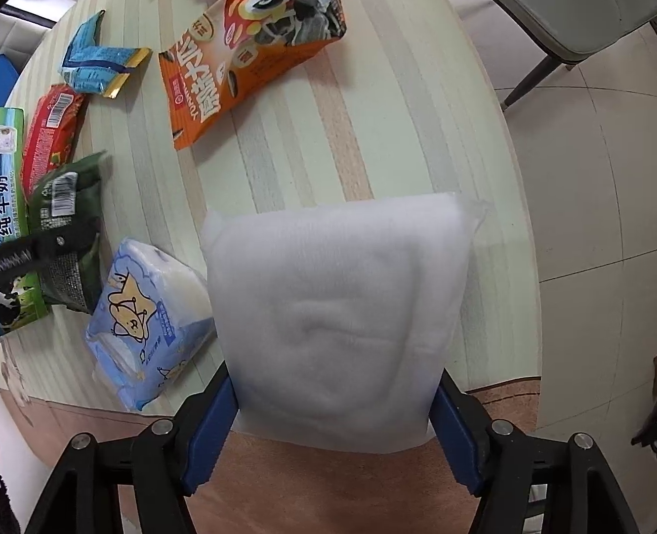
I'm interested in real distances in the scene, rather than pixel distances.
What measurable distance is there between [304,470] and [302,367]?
12.1cm

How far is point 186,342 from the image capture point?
5.66 inches

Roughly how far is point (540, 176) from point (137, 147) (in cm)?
92.0

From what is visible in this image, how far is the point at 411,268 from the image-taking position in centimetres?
8.7

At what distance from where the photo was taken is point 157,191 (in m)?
0.143

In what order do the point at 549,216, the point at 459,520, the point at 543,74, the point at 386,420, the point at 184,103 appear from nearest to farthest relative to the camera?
1. the point at 386,420
2. the point at 184,103
3. the point at 459,520
4. the point at 543,74
5. the point at 549,216

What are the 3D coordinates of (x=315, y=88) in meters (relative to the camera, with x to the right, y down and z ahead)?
(-0.006, -0.078, 0.117)

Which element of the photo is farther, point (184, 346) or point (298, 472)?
point (298, 472)

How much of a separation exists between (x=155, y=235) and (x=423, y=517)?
263 mm

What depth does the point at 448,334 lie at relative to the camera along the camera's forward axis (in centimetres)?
9.0

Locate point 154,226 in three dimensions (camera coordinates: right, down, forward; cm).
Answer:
(-9.6, -2.3, 14.8)

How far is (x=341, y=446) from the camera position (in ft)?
0.359

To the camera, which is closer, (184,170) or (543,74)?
(184,170)

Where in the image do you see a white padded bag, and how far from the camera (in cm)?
[338,316], 9.2 cm

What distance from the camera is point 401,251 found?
87mm

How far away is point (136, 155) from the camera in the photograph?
14.3 centimetres

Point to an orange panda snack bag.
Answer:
(245, 59)

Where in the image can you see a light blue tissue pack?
(145, 316)

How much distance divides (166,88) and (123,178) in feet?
0.193

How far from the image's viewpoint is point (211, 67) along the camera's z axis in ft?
0.395
